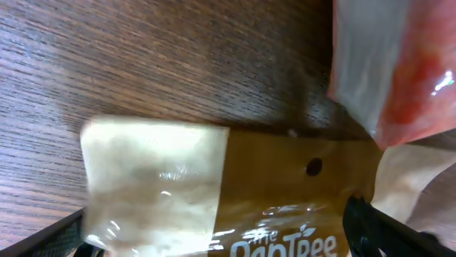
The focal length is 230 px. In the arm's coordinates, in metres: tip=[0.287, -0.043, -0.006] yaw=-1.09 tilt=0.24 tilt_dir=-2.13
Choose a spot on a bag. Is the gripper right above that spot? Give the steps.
Bag: pixel (393, 85)
Spot straight below the gripper: (226, 210)
Error right in the image ~ 0.038 m
Error up in the image ~ 0.062 m
Image right, in the arm's axes = (cos(yaw), sin(yaw)) = (cos(-1.09), sin(-1.09)) = (0.462, -0.887)
Image up, in the arm's axes = (-sin(yaw), cos(yaw)) = (0.887, 0.462)
Move = error right * image right + error up * image up = 0.038 * (0.462, -0.887) + 0.062 * (0.887, 0.462) = (0.073, -0.005) m
New position = tip + move = (0.287, -0.043) + (0.073, -0.005) = (0.360, -0.048) m
Distance to move = sqrt(0.073**2 + (-0.005)**2) = 0.073 m
Lined up (within 0.02 m)? 0.073 >= 0.02, so no
